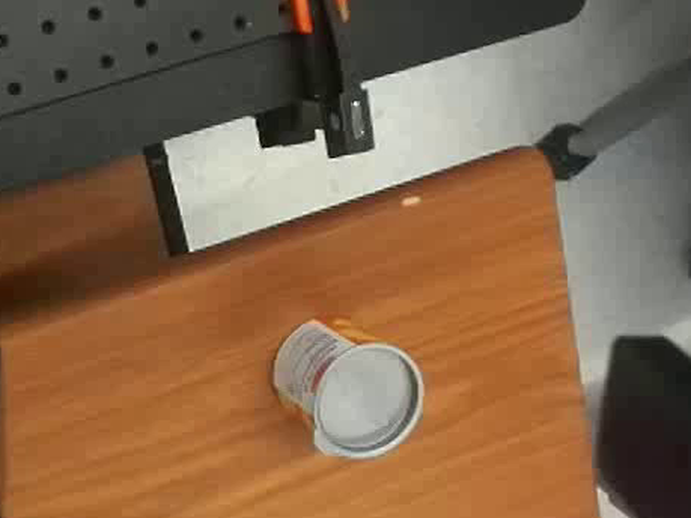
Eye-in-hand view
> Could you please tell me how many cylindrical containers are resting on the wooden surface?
There is one container on the wooden surface.
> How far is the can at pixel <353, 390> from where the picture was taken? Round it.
58 centimeters
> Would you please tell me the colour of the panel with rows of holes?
Dark grey or black.
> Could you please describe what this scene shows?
A small cylindrical container with a pale lid sits on a wood-grain tabletop, seen from above. A dark panel with rows of holes and some black and orange parts is at the top of the view. A pale floor is visible beyond the table's edge.
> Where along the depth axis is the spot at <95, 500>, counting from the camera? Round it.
61 centimeters
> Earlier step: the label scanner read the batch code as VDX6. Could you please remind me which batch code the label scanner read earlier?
The label scanner read the batch code VDX6.
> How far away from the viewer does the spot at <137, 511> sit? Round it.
62 centimeters
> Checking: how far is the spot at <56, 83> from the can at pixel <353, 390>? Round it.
22 centimeters
